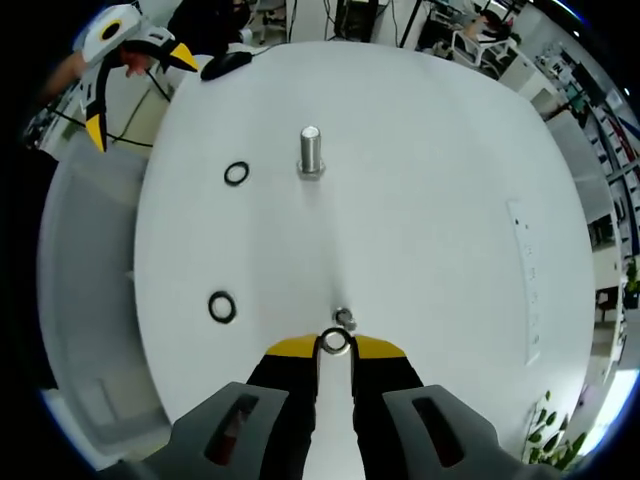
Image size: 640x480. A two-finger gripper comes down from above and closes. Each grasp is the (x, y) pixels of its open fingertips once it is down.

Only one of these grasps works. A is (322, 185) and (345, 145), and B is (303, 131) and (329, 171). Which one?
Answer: B

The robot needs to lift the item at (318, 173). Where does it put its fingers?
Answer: [[280, 157], [334, 138]]

